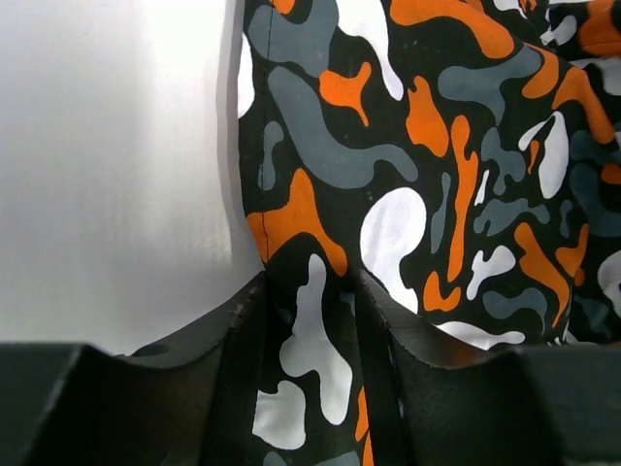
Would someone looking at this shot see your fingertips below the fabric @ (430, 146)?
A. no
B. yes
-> B
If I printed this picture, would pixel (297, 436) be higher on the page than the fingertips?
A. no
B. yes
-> A
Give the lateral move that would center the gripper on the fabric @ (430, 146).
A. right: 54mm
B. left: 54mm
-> A
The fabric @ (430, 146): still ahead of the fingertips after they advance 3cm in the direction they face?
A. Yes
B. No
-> A
